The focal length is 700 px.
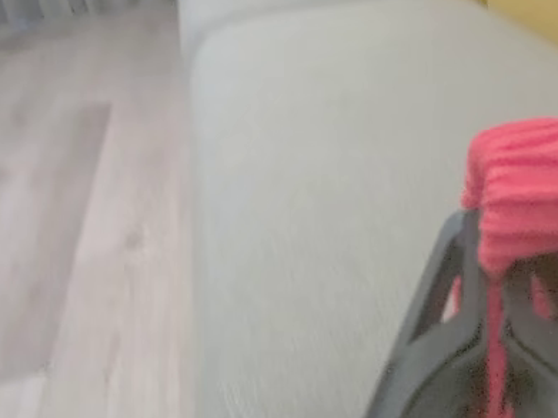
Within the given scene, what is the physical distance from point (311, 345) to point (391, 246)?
4.43 inches

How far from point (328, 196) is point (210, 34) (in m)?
0.818

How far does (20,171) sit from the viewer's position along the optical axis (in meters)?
1.882

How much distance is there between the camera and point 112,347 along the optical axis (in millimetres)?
1171

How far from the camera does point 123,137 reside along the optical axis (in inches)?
77.04

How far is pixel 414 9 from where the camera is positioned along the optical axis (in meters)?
1.230

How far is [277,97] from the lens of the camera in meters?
0.940

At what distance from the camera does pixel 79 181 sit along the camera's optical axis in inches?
69.04

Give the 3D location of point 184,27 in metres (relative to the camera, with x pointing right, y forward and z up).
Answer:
(-0.197, 1.630, 0.398)

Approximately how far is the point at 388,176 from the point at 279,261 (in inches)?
5.52

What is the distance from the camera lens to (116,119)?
2090mm

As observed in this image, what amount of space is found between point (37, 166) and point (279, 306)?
144.6 cm

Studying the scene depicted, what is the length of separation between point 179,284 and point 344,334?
0.798 meters

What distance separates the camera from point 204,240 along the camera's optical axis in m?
0.723

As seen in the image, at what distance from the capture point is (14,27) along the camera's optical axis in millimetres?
3430

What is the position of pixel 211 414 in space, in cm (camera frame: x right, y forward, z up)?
(-4.3, 52.7, -14.3)

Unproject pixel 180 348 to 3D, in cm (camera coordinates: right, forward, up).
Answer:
(-13.5, 111.9, -20.4)
